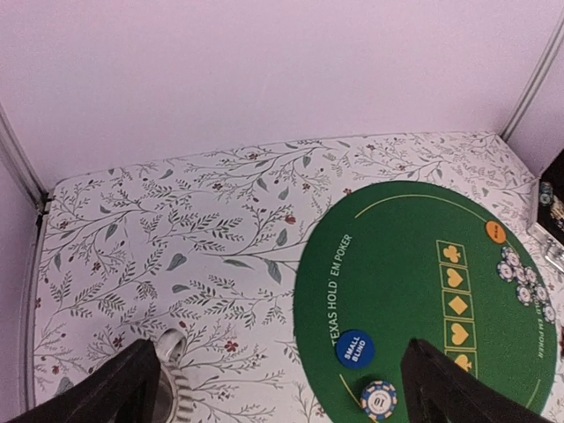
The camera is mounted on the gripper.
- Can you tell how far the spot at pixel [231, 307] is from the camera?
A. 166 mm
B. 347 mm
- B
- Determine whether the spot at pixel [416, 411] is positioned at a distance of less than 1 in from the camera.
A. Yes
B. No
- B
